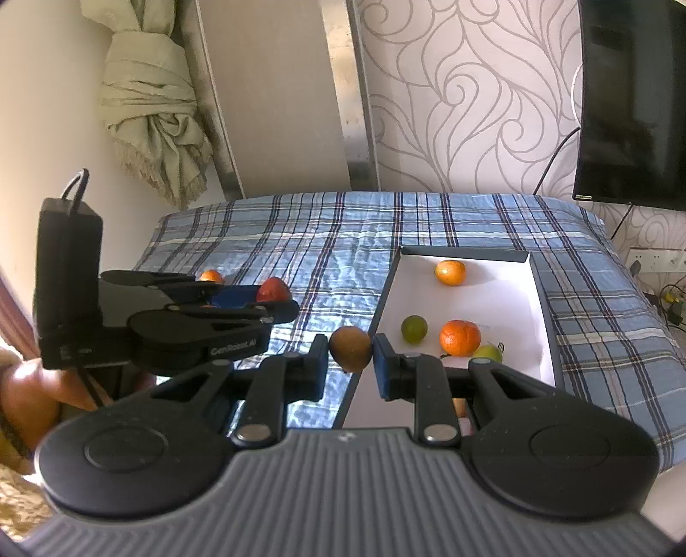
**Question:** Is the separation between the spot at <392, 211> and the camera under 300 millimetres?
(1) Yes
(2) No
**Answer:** 2

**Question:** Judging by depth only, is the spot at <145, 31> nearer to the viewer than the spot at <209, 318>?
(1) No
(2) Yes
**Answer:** 1

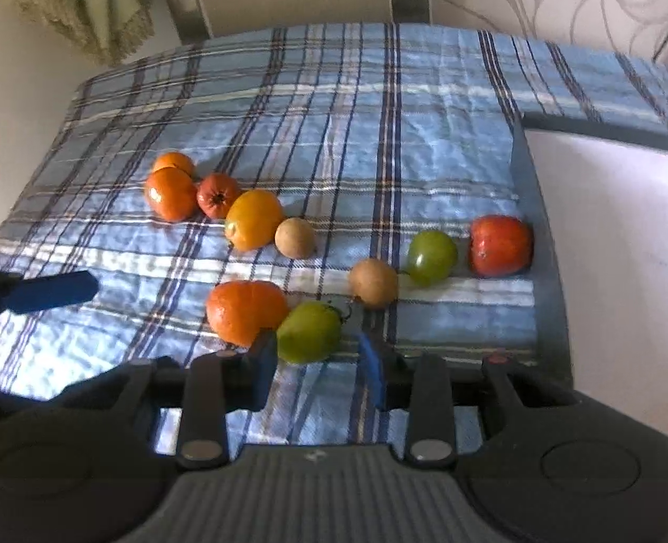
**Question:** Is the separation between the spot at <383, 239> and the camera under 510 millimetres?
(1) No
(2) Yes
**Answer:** 2

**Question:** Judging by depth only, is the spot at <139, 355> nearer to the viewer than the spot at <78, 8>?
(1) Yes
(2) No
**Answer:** 1

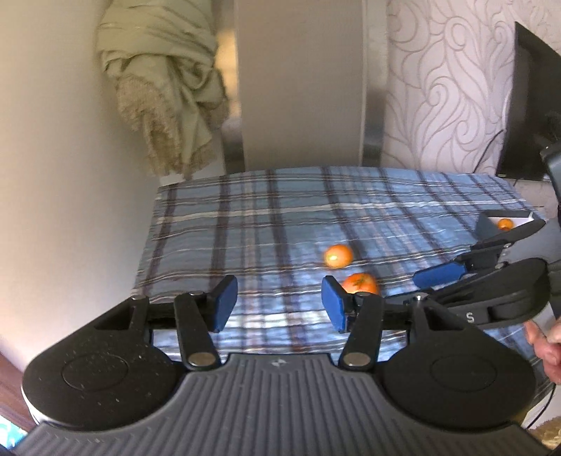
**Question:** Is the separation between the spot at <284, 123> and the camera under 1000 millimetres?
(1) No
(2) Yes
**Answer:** 2

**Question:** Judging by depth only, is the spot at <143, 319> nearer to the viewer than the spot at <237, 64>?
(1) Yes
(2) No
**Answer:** 1

